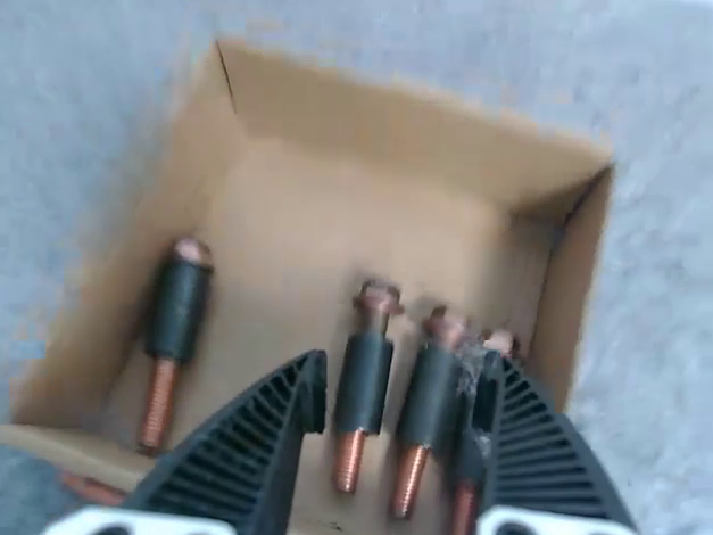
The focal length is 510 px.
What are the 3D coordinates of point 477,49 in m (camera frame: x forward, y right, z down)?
(0.261, 0.061, -0.111)

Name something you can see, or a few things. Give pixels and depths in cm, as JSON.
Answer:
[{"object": "box", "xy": [389, 108], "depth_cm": 19.5}]

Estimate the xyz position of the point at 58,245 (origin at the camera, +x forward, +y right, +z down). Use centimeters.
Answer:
(22.1, -12.6, -0.9)

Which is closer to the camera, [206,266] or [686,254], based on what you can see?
[206,266]

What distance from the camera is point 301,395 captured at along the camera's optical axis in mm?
109

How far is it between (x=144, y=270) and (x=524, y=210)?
0.512 ft

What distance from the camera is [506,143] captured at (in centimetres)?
18.9

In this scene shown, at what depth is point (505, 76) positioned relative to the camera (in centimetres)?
25.4

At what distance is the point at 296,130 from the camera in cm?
22.7

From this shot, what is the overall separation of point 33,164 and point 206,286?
10.9 centimetres

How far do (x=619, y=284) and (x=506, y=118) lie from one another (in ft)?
0.295

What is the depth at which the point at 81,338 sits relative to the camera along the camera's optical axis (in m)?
0.170

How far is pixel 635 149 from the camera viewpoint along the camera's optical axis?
9.42 inches

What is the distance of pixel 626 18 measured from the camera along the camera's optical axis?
27.0cm

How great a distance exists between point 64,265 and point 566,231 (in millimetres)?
208

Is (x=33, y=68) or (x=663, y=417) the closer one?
(x=663, y=417)

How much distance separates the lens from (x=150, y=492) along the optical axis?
0.078 m

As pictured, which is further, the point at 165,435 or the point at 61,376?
the point at 165,435
